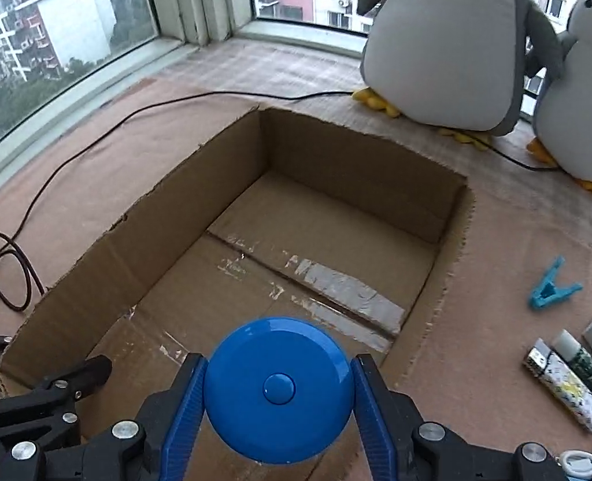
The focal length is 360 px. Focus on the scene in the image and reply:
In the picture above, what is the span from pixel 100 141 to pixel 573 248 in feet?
1.629

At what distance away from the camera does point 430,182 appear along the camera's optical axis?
21.8 centimetres

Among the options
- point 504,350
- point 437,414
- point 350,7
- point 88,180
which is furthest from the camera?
point 350,7

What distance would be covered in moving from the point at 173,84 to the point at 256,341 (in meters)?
0.424

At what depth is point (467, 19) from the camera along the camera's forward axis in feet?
0.808

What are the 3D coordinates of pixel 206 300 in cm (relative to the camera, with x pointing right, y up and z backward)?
(-5.8, -3.8, -22.4)

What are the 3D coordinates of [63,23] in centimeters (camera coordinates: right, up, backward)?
(-31.4, 31.2, -35.0)

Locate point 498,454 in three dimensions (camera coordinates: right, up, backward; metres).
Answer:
(0.051, -0.051, -0.066)

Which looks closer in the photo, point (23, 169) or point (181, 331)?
point (181, 331)

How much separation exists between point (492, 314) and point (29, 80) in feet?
1.895

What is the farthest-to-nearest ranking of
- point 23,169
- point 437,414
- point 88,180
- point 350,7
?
point 350,7 > point 23,169 > point 88,180 > point 437,414

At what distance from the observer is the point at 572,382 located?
0.554ft

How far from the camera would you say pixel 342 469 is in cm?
11.7

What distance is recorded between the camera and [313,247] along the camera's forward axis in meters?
0.246

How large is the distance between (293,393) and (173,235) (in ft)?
0.535

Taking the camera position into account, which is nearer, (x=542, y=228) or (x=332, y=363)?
(x=332, y=363)

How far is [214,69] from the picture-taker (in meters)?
0.453

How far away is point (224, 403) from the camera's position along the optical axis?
0.333 ft

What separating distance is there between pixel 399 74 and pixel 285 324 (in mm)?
298

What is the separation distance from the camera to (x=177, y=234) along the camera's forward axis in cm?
23.6

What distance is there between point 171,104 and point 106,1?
0.768ft

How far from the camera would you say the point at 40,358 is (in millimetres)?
161

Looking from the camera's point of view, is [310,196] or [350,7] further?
[350,7]
